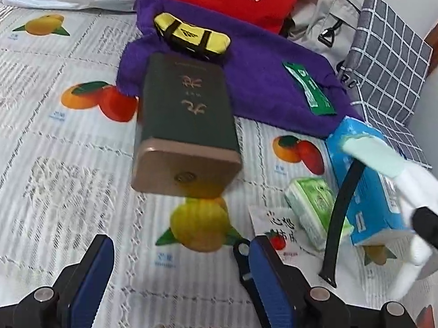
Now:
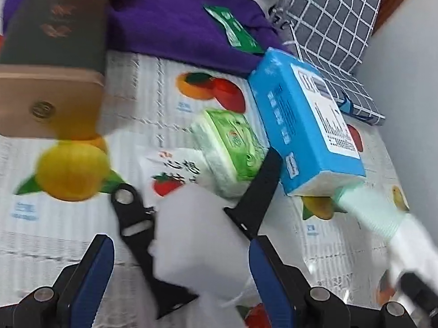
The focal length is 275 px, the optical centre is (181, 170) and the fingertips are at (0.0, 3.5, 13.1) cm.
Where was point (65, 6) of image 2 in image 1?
[193, 79]
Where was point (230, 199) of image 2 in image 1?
[319, 252]
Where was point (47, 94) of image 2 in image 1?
[193, 167]
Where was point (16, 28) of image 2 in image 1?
[156, 99]
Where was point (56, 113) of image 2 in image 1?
[196, 180]
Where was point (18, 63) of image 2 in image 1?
[170, 138]
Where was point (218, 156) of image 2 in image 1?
[310, 218]
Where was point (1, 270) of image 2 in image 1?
[144, 308]
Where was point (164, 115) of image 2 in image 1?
[266, 177]
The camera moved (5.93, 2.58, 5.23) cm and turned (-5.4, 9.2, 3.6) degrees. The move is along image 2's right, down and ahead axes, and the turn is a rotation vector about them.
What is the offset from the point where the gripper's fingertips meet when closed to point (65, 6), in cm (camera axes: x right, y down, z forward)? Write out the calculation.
Match in image 1: (193, 79)
Lens distortion: too large to triangulate
Depth ≈ 17.5 cm
Right of the camera ≈ -9.2 cm
Down from the camera ≈ -12.9 cm
From the fingertips = (right, down, depth) − fingertips = (-9.2, -12.9, 17.5) − (0.0, 3.5, 13.1) = (-9.2, -16.4, 4.4) cm
Would the fingertips close on that exact spot? no
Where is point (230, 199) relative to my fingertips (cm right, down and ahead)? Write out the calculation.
Match in image 1: (319, 252)
Lens distortion: too large to triangulate
Depth ≈ 21.7 cm
Right of the camera = (x − centre x) × depth ÷ focal length = (230 − 181) × 21.7 ÷ 275 = 3.9 cm
Down from the camera = (y − centre y) × depth ÷ focal length = (199 − 170) × 21.7 ÷ 275 = 2.3 cm
From the fingertips = (right, down, depth) − fingertips = (3.9, 2.3, 21.7) − (0.0, 3.5, 13.1) = (3.9, -1.2, 8.6) cm
Would the fingertips close on that exact spot? no
